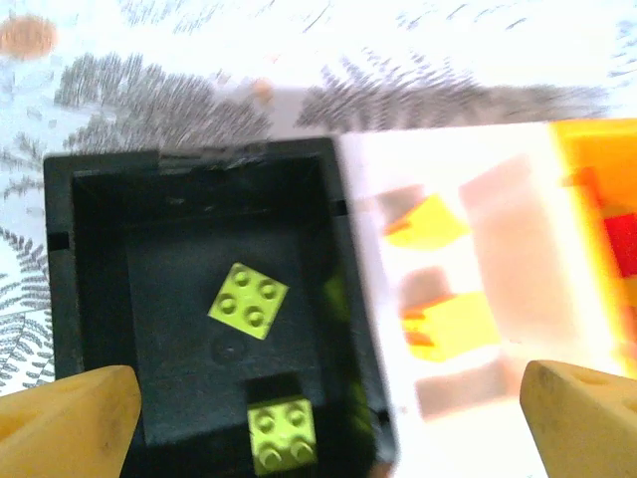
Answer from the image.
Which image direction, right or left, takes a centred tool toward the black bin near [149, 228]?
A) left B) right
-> A)
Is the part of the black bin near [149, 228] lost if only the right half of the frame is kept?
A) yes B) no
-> A)
